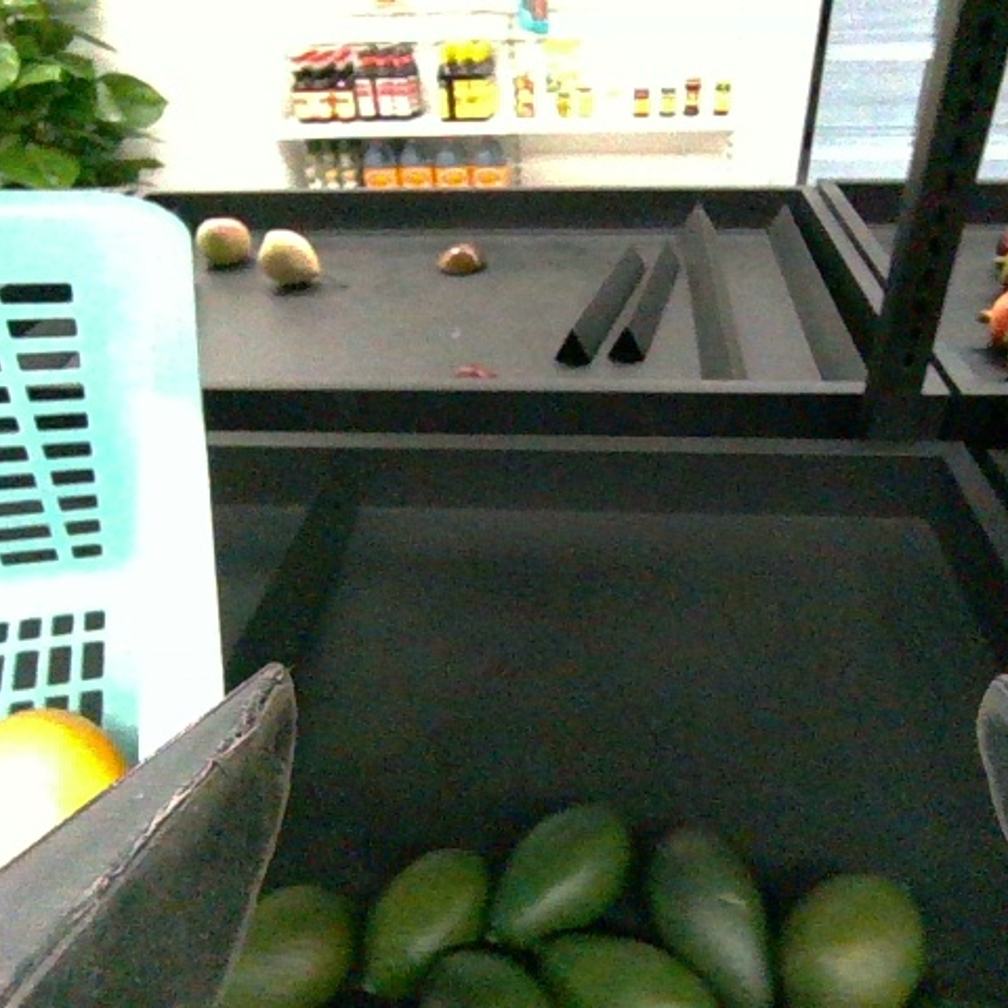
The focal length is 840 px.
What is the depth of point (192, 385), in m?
0.261
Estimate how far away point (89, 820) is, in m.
0.072
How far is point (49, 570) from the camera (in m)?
0.400
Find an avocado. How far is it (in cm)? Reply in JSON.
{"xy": [704, 897], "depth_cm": 42.8}
